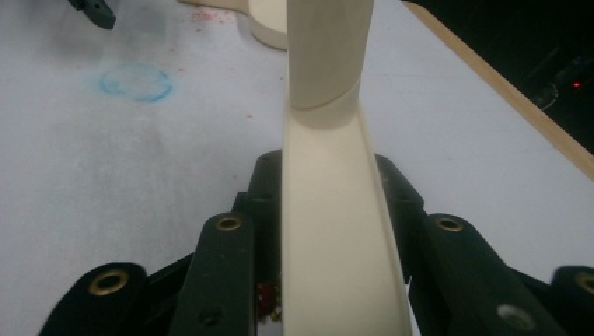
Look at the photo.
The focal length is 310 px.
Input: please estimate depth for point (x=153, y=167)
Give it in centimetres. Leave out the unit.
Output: 18.0
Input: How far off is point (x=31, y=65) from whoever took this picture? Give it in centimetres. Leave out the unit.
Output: 21.0
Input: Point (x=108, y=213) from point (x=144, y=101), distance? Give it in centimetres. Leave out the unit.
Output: 9.1
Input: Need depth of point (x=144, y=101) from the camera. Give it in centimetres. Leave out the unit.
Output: 21.3
